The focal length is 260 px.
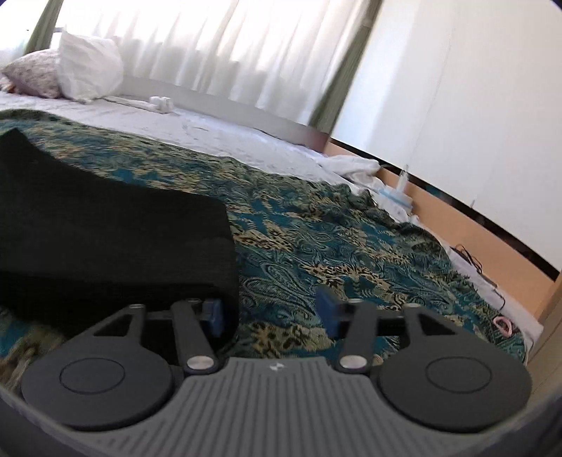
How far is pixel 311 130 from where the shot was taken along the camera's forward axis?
177.7 cm

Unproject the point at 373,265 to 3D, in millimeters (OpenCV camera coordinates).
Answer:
(131, 58, 343)

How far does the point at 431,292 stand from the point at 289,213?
0.834 feet

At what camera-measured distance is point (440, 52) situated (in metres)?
0.836

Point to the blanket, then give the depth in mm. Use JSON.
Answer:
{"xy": [351, 246], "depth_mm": 379}

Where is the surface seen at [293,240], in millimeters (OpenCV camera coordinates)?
(20, 22, 343)

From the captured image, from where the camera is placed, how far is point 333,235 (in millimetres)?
397

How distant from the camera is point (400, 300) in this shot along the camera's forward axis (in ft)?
0.909

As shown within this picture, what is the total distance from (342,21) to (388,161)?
1.225 meters

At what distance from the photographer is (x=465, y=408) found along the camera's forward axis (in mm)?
33

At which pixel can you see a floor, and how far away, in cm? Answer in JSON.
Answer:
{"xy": [474, 225], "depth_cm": 67.2}

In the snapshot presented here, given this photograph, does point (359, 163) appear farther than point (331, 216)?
Yes

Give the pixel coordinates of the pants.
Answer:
(105,229)

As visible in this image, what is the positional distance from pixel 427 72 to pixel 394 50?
0.359 metres

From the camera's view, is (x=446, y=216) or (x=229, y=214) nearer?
(x=229, y=214)

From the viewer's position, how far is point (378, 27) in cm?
130.6

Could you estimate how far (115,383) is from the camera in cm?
4.2

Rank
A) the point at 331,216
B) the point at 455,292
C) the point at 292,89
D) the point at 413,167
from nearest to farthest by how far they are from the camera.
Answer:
the point at 455,292
the point at 331,216
the point at 413,167
the point at 292,89

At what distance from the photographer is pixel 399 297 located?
281mm

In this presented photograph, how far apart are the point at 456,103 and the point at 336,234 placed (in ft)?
2.842
